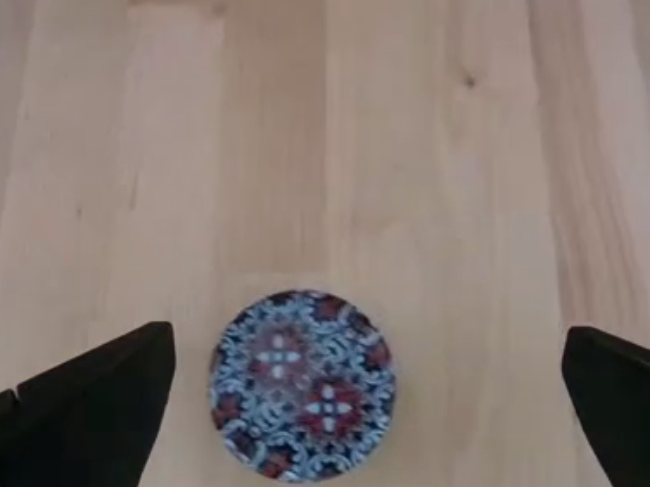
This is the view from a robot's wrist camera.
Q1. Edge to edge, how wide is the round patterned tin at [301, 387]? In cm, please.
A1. 6.0 centimetres

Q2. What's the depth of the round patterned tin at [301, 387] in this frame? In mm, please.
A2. 181 millimetres

